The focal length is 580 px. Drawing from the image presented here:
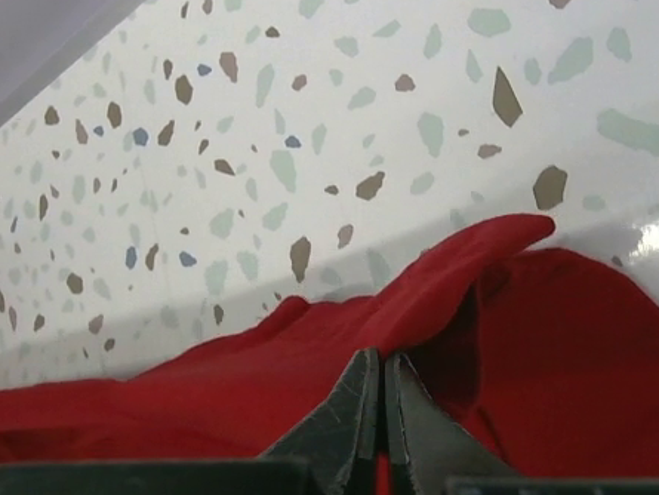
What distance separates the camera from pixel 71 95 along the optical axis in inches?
17.87

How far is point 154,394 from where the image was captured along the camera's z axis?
12.13 inches

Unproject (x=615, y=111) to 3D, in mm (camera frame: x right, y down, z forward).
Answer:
(116, -55, 229)

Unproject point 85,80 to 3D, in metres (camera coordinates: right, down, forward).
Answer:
(-0.173, -0.118, 0.444)

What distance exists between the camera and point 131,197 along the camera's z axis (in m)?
0.414

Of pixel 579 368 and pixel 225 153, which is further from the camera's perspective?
pixel 225 153

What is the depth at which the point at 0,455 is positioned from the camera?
41.4 cm

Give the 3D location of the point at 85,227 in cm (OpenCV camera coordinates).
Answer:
(-17.7, -1.4, 44.6)

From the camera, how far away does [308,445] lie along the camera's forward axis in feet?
0.278

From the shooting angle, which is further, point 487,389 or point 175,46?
point 175,46

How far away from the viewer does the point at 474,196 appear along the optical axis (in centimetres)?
26.5

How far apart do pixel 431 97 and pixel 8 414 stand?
332mm

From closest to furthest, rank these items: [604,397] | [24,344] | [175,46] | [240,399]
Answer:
[604,397] < [240,399] < [175,46] < [24,344]

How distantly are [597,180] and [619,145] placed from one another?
16mm

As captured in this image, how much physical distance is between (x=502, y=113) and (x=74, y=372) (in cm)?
37.0

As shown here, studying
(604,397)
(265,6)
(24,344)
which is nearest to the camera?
(604,397)

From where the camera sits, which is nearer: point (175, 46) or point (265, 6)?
point (265, 6)

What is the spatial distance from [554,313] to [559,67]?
4.11 inches

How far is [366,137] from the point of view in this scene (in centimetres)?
30.1

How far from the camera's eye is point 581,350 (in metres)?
0.218

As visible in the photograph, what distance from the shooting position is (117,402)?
0.325 metres

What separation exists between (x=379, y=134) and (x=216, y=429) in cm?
16.5

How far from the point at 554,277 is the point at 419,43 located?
0.431 feet
